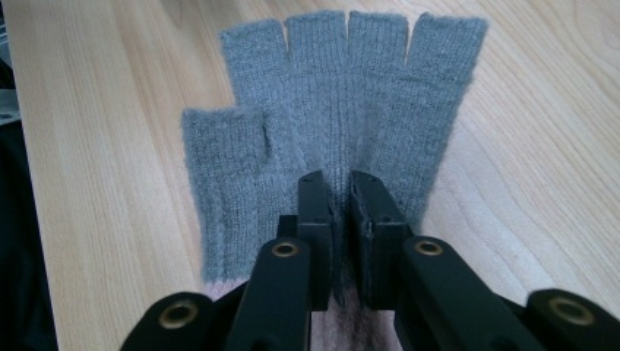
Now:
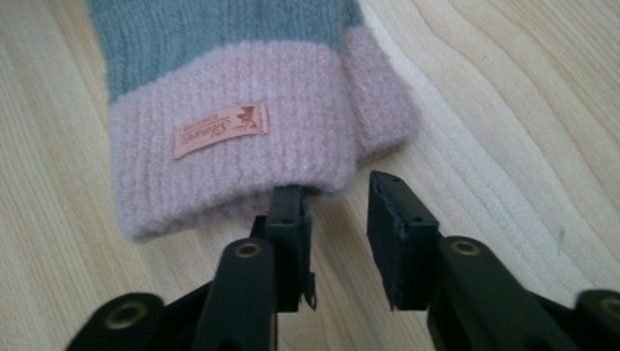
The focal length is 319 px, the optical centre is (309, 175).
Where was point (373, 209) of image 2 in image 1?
on the gripper
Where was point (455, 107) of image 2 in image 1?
hidden
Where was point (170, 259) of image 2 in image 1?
out of view
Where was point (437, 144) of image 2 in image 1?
hidden
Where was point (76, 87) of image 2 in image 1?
[174, 234]
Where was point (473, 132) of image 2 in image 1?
hidden
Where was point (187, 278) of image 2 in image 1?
out of view
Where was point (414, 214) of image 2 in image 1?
on the gripper
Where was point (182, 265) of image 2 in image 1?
out of view
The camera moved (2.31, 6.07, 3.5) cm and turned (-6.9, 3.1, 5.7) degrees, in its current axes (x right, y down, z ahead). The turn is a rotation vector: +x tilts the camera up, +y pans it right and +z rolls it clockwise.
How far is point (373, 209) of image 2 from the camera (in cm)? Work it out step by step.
Match in image 1: it moves with the camera, so can't triangulate
Depth by eye ≈ 9.2 cm
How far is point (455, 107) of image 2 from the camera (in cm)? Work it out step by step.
Match in image 1: hidden, so can't triangulate
Depth by eye ≈ 12.9 cm
